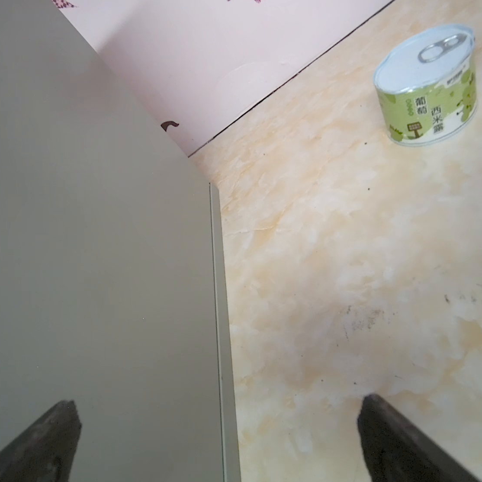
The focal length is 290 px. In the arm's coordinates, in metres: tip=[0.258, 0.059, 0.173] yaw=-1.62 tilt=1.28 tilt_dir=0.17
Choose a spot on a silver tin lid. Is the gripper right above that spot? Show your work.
Silver tin lid: at (432, 53)
Going straight down, the gripper lands at: (361, 468)
Offset right in the image: about 0.169 m
Offset up in the image: about 0.258 m
Image right, in the arm's axes = (cos(yaw), sin(yaw)) = (cos(-1.62), sin(-1.62)) = (-0.049, -0.999)
Image up, in the arm's axes = (-sin(yaw), cos(yaw)) = (0.999, -0.049)
Move = offset right * image right + offset up * image up = 0.169 * (-0.049, -0.999) + 0.258 * (0.999, -0.049) = (0.249, -0.181) m
Target = tip + move = (0.258, 0.059) + (0.249, -0.181) = (0.507, -0.122) m
Length of the move = sqrt(0.249^2 + (-0.181)^2) = 0.308 m
Lined up (within 0.02 m)? 0.308 >= 0.02, so no
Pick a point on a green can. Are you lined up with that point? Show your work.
Green can: at (424, 78)
Going straight down, the gripper lands at: (361, 468)
Offset right in the image: about 0.151 m
Offset up in the image: about 0.234 m
Image right, in the arm's axes = (cos(yaw), sin(yaw)) = (cos(-1.62), sin(-1.62)) = (-0.049, -0.999)
Image up, in the arm's axes = (-sin(yaw), cos(yaw)) = (0.999, -0.049)
Move = offset right * image right + offset up * image up = 0.151 * (-0.049, -0.999) + 0.234 * (0.999, -0.049) = (0.226, -0.162) m
Target = tip + move = (0.258, 0.059) + (0.226, -0.162) = (0.484, -0.103) m
Length of the move = sqrt(0.226^2 + (-0.162)^2) = 0.278 m
Lined up (within 0.02 m)? 0.278 >= 0.02, so no
